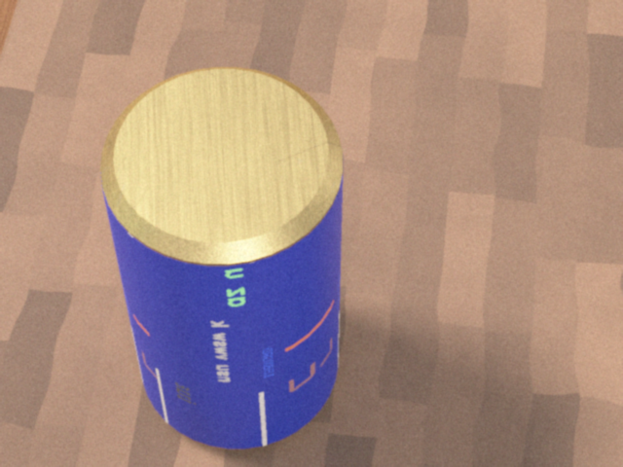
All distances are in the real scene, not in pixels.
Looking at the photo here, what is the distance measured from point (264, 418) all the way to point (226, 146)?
0.10 meters

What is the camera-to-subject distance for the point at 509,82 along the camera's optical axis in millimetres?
577

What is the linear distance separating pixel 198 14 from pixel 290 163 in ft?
0.67

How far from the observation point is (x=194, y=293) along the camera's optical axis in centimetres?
40.8

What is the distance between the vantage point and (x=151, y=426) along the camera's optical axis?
0.50 m

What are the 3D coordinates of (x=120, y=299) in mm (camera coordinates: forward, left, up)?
(525, 66, -23)

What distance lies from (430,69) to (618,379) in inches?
5.72

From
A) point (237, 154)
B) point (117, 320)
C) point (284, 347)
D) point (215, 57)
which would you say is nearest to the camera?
point (237, 154)

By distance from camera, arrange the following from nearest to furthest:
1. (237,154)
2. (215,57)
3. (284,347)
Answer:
(237,154) → (284,347) → (215,57)

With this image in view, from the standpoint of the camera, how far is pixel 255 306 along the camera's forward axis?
0.41 meters

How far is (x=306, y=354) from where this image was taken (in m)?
0.45

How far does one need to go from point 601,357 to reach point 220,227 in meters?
0.17

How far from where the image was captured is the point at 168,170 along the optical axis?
40.5 cm

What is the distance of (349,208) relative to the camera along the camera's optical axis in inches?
21.47

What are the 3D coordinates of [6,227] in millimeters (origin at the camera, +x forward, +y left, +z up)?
(541, 109, 2)

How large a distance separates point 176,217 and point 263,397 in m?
0.09

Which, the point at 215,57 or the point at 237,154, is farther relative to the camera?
the point at 215,57

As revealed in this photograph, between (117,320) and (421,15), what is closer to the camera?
(117,320)

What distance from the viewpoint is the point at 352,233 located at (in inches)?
21.24

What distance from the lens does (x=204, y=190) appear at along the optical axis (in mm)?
402

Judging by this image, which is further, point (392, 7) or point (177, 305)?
point (392, 7)

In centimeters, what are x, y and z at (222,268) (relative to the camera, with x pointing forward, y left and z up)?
(39.5, 2.3, -0.9)

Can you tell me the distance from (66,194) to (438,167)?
0.14 m
